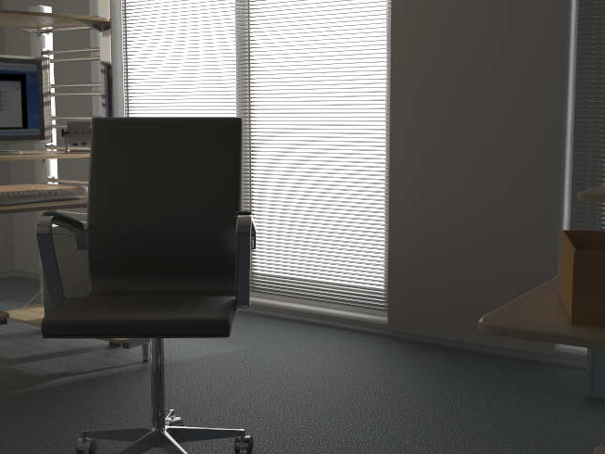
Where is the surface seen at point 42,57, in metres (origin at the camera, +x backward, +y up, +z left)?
(-3.58, 0.74, 1.14)

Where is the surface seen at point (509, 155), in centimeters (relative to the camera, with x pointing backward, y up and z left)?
(-353, 31, -89)

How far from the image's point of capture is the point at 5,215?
5.40m

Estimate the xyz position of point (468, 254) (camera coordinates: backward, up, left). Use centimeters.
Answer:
(-369, -12, -74)

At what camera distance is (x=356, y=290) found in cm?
411

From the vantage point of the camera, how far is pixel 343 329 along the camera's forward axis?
4066 mm

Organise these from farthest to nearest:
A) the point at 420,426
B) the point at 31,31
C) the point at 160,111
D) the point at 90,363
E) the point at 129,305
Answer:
the point at 160,111 > the point at 31,31 > the point at 90,363 > the point at 420,426 > the point at 129,305

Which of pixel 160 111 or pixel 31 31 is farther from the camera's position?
pixel 160 111

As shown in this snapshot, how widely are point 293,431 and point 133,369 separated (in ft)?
3.14

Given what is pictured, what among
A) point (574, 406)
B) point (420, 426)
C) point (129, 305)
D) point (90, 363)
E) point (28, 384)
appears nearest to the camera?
point (129, 305)

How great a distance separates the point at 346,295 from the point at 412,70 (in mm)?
1173

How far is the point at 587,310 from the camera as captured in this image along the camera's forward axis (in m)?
1.26

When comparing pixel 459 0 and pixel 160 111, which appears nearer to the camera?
pixel 459 0

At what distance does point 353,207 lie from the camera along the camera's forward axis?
4.06 metres

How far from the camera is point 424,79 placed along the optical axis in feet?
12.2

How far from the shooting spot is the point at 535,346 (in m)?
3.56

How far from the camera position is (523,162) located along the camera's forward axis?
11.5ft

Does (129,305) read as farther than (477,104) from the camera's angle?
No

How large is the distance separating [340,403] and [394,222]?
1.12 meters

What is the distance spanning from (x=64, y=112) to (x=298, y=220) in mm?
1784

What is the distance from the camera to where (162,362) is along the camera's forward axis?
244 centimetres

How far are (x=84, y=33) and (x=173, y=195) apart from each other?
8.78 feet

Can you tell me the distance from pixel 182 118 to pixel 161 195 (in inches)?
10.4
